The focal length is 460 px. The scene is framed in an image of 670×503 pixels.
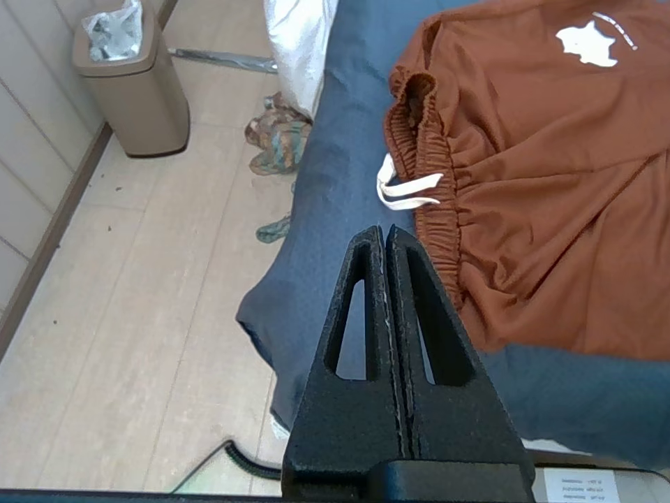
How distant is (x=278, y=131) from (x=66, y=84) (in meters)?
0.505

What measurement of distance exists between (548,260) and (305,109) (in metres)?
0.909

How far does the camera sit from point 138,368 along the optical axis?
96.7 centimetres

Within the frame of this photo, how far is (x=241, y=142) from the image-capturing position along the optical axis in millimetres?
1254

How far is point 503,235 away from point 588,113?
18.0 cm

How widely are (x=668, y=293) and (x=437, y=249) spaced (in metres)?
0.213

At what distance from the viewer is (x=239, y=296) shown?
3.460 ft

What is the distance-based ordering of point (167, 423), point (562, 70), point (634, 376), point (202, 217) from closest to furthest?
point (634, 376) < point (562, 70) < point (167, 423) < point (202, 217)

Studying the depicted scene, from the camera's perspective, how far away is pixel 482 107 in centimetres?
46.4

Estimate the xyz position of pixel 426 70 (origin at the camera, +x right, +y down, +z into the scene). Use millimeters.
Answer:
(88, -175, 439)

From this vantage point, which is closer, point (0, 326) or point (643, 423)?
point (643, 423)

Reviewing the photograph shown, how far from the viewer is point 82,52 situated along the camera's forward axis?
0.990 m

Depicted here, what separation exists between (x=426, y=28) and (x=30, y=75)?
883mm

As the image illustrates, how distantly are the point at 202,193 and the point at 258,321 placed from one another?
2.438ft

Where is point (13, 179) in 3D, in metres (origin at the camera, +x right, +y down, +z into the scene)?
(-0.680, -0.152, 0.962)

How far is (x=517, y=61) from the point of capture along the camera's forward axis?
1.684 ft

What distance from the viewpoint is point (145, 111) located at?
109.1 cm

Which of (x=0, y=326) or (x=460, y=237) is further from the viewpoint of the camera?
(x=0, y=326)

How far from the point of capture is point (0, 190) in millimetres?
935

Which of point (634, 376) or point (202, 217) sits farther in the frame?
point (202, 217)

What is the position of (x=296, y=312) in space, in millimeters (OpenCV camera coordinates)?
(-39, 61, 452)

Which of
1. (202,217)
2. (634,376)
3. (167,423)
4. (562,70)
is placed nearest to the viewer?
(634,376)

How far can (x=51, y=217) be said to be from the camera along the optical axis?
1.095 m
